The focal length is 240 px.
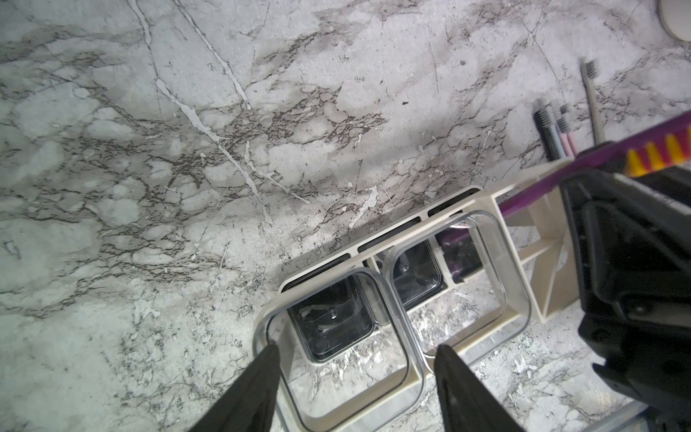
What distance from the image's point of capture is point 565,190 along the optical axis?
0.115m

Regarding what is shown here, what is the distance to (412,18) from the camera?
25.7cm

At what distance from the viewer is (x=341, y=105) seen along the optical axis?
0.241m

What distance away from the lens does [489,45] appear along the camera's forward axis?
27.2cm

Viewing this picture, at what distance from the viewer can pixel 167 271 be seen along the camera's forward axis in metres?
0.211

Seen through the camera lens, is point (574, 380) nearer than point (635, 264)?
No

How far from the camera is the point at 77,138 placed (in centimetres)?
20.2

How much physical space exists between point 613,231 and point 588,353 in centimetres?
27.3

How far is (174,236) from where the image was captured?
0.212 m

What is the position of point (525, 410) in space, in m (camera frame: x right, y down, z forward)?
(0.190, 0.197, 0.266)

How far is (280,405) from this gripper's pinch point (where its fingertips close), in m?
0.057

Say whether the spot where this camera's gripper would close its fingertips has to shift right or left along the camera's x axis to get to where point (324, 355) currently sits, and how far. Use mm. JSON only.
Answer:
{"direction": "left", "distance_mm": 26}

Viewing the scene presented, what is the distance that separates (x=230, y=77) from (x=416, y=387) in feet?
0.897

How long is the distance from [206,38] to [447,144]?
0.252m

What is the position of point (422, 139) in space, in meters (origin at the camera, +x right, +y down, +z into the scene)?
(0.073, -0.080, 0.255)

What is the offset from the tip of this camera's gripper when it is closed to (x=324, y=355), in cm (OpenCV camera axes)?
(-2.5, 6.1, 11.7)

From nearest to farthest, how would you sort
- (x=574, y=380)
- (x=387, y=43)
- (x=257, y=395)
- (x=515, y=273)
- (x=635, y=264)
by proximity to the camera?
(x=257, y=395), (x=635, y=264), (x=515, y=273), (x=387, y=43), (x=574, y=380)

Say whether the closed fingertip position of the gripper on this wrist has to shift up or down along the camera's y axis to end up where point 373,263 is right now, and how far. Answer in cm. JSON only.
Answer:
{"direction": "up", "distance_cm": 2.7}

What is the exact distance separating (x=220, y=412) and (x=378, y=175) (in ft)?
0.696

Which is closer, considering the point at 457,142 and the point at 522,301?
the point at 522,301

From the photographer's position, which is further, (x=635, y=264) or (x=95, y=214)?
(x=95, y=214)

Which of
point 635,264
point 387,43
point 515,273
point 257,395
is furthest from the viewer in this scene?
point 387,43

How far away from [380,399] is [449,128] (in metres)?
0.241

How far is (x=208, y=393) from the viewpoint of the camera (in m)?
0.214

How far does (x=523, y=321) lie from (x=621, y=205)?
0.078 metres

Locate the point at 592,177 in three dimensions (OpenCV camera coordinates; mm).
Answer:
(103, -18, 104)

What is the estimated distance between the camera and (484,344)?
145 mm
